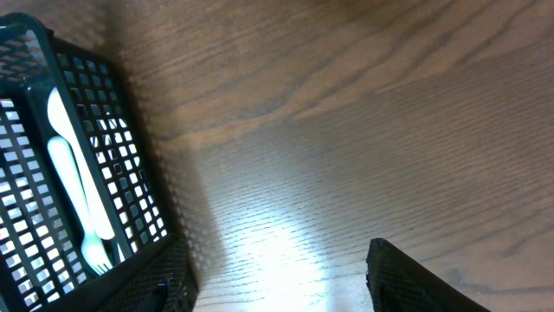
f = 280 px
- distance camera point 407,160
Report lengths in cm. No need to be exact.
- 25 cm
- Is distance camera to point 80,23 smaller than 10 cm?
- no
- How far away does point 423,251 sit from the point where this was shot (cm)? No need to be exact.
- 26 cm
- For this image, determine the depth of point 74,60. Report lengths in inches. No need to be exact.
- 8 in
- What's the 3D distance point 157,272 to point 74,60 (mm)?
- 205 mm
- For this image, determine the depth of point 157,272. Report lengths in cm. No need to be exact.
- 8 cm
